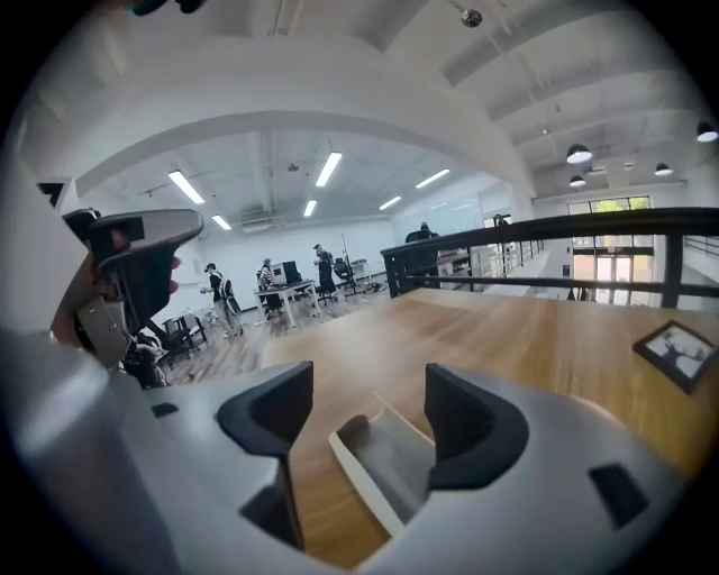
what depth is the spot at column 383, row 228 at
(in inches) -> 234.7 in
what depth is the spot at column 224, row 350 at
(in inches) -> 85.7 in
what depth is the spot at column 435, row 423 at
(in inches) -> 2.7 in
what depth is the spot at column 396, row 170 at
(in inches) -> 171.3 in
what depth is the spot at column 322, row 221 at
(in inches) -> 213.6 in
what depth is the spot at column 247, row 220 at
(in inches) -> 177.9 in
